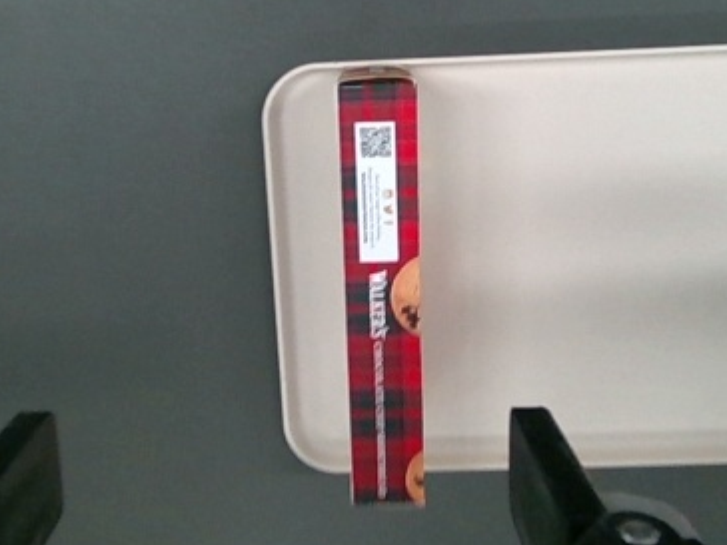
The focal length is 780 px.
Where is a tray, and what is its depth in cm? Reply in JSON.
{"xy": [664, 228], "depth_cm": 45.0}
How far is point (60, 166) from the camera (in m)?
0.465
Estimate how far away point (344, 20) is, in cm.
44.1
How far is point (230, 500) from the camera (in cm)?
49.7
